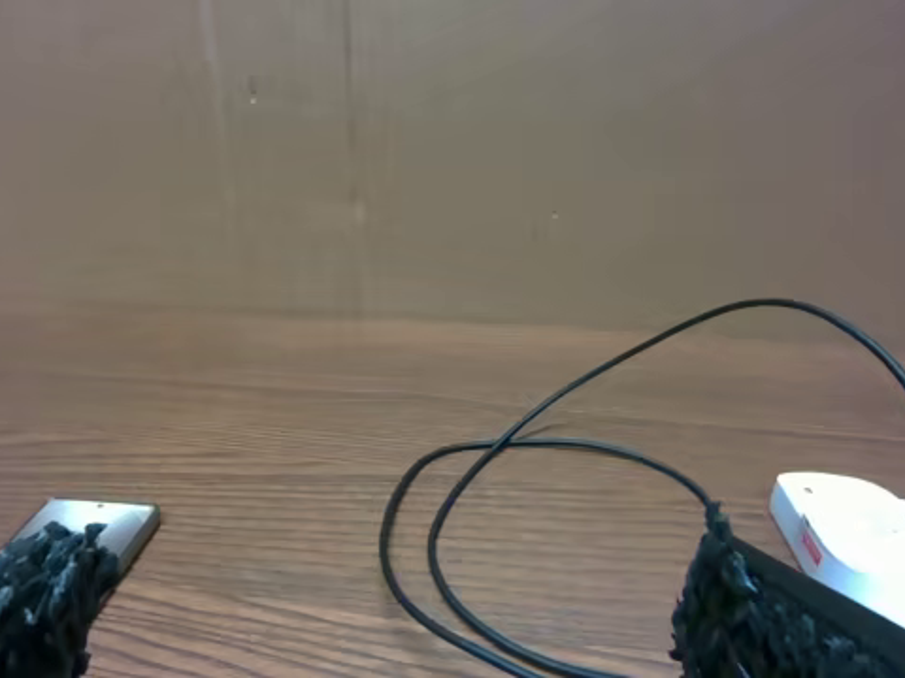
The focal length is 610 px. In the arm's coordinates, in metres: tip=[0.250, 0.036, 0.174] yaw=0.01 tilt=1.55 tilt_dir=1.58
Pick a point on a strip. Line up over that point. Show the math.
Strip: pixel (881, 537)
Spot straight below the gripper: below the image
Error right in the image: about 0.216 m
Error up in the image: about 0.138 m
Image right, in the arm's axes = (cos(yaw), sin(yaw)) = (cos(0.01), sin(0.01)) = (1.000, 0.010)
Image up, in the arm's axes = (-sin(yaw), cos(yaw)) = (-0.010, 1.000)
Move = error right * image right + error up * image up = 0.216 * (1.000, 0.010) + 0.138 * (-0.010, 1.000) = (0.215, 0.140) m
New position = tip + move = (0.250, 0.036) + (0.215, 0.140) = (0.465, 0.176) m
Distance to move = sqrt(0.215^2 + 0.140^2) = 0.257 m
Lined up before moving (within 0.02 m)? 0.257 >= 0.02, so no
